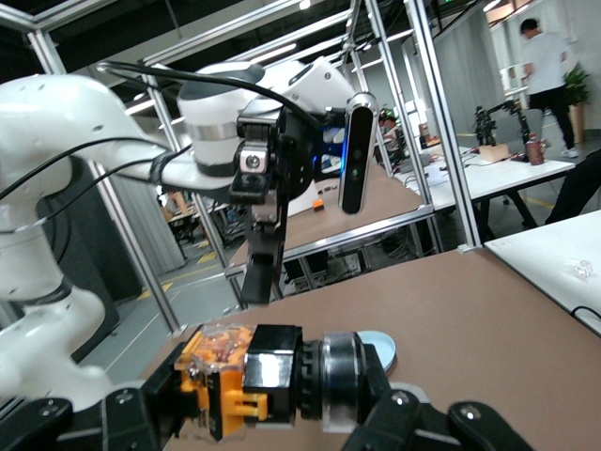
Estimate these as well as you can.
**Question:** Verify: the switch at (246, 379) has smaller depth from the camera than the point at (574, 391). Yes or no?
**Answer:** Yes.

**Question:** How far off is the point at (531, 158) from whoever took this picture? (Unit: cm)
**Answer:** Roughly 201.2 centimeters.

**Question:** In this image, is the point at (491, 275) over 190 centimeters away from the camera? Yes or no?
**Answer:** No.

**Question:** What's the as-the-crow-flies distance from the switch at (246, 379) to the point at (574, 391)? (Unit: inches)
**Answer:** Straight line: 28.2 inches.

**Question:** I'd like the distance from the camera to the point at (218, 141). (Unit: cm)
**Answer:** About 32.1 centimeters from the camera.

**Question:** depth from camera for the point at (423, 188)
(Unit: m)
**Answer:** 1.940 meters from the camera.

